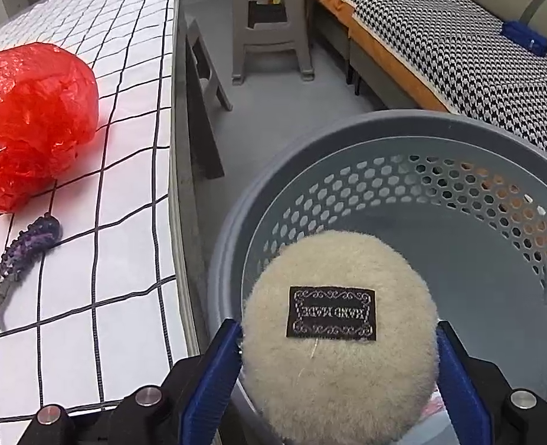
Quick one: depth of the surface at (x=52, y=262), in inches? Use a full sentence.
From the lens, the surface at (x=52, y=262) is about 6.8 in away.

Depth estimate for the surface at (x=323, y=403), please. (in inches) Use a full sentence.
The distance between the lens and the surface at (x=323, y=403) is 3.3 in.

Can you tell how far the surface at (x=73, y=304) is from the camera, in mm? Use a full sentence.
The surface at (x=73, y=304) lies at roughly 157 mm from the camera.

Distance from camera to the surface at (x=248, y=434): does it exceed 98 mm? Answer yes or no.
Yes.

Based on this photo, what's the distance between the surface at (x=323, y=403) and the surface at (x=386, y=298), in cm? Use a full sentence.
The vector from the surface at (x=323, y=403) to the surface at (x=386, y=298) has a length of 3.5 cm.

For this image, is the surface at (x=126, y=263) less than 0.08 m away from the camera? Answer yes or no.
No.

